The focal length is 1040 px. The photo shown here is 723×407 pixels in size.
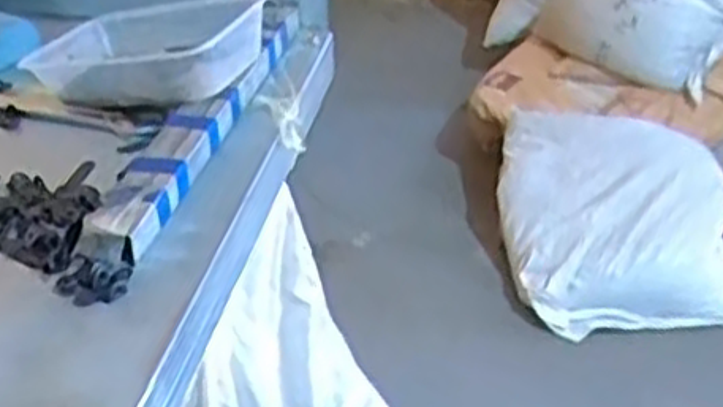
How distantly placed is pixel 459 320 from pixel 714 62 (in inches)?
30.88

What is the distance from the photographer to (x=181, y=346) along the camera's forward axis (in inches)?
20.06

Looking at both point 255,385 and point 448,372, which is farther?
point 448,372

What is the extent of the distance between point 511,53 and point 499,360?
796 mm

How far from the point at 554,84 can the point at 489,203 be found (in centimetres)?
28.7

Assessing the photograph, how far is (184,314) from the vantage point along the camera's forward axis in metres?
0.51

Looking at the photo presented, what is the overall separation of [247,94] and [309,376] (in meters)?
0.81

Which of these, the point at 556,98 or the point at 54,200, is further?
the point at 556,98

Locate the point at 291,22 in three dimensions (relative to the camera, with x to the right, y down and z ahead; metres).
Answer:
(-0.053, -0.138, 0.795)

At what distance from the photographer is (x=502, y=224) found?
1.98 metres

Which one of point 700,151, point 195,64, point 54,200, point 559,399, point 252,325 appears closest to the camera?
point 54,200

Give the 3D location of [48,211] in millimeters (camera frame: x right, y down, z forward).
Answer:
(-179, 4, 587)

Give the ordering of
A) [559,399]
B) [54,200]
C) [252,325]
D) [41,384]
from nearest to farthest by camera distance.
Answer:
1. [41,384]
2. [54,200]
3. [252,325]
4. [559,399]

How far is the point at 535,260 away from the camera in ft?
6.14

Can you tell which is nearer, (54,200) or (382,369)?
(54,200)

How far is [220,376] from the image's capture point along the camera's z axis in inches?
52.93

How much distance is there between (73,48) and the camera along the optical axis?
0.77 meters

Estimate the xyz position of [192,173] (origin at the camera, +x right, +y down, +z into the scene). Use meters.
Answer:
(-0.101, -0.018, 0.614)

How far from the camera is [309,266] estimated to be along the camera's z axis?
1.38 metres

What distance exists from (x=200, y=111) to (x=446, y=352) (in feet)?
4.06

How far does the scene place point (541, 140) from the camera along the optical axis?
2.00 m

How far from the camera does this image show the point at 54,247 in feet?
1.82

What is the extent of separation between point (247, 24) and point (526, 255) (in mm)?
1268
